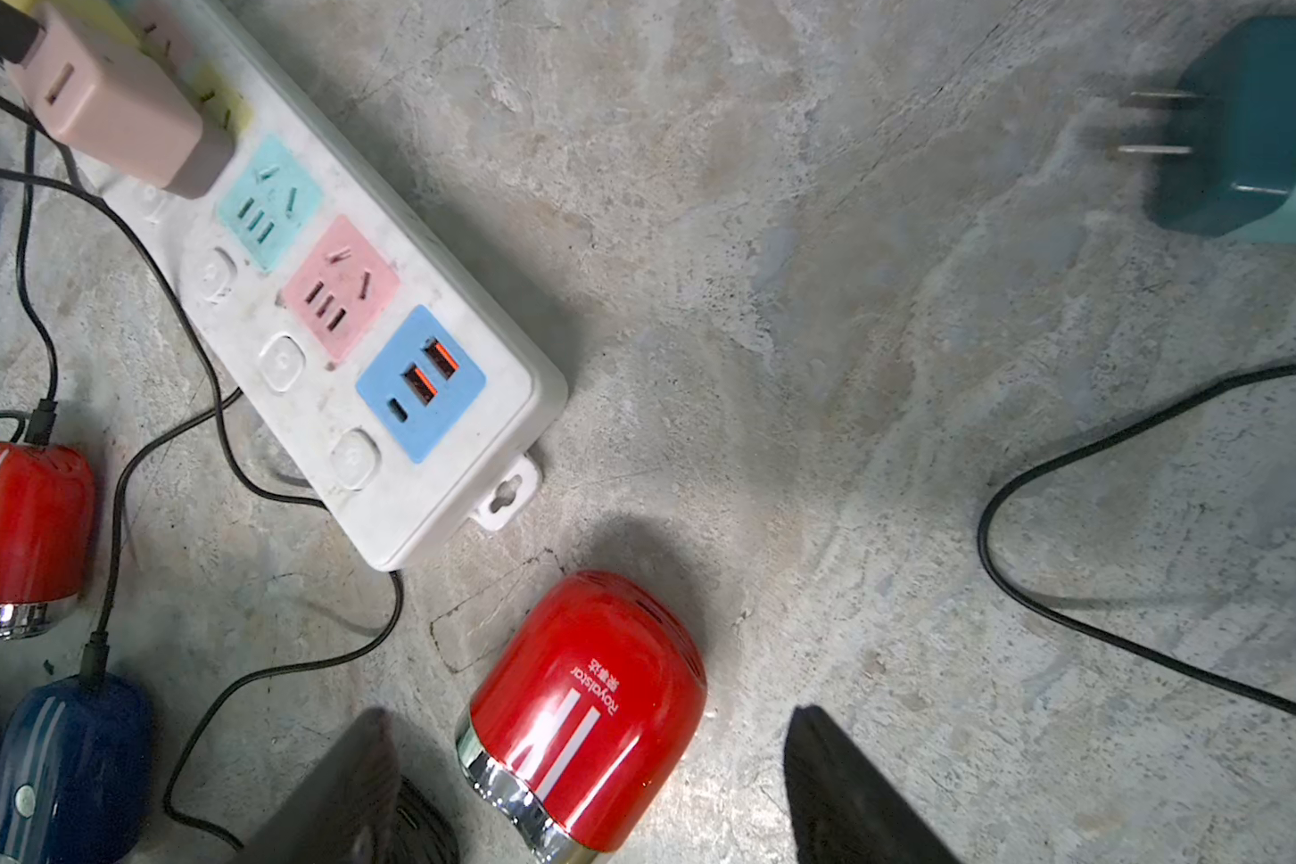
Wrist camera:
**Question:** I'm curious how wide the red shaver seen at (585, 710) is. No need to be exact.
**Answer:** 0.05 m

